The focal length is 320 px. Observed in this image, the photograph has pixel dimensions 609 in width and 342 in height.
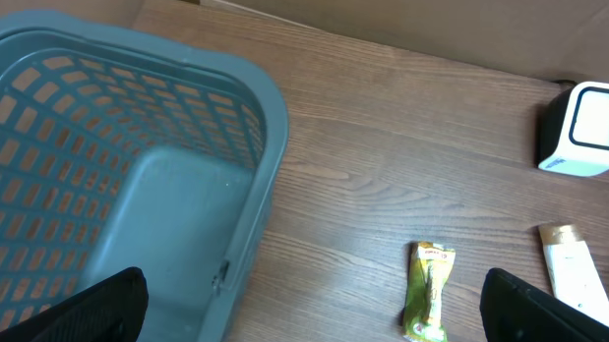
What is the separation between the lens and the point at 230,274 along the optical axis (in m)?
0.22

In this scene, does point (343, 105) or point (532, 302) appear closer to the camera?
point (532, 302)

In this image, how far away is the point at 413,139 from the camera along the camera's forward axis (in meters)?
0.53

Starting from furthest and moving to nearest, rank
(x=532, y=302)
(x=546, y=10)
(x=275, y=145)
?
1. (x=546, y=10)
2. (x=275, y=145)
3. (x=532, y=302)

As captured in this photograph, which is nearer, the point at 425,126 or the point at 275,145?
the point at 275,145

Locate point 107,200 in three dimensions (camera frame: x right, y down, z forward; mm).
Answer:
(-293, 45, 476)

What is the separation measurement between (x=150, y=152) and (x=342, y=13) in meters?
0.41

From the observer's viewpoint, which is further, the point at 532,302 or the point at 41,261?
the point at 41,261

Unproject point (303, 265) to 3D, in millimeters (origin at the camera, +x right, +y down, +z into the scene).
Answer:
(-1, 145, 486)

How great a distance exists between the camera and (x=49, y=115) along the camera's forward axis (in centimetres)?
35.2

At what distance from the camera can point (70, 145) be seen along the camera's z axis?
38.5cm

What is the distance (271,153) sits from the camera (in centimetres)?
23.9

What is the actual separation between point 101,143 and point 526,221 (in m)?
0.63

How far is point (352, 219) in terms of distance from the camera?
501 mm

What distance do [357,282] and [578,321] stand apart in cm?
43.7

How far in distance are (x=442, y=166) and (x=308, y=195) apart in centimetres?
22.4

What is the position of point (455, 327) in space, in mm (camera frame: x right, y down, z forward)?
(218, 227, 454)

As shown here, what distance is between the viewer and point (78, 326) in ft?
0.22

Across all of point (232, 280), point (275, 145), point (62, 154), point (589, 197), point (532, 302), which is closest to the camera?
point (532, 302)

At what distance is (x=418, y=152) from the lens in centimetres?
52.6

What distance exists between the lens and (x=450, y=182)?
511mm

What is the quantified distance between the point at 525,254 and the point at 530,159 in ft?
0.51

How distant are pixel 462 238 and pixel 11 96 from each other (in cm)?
58.3
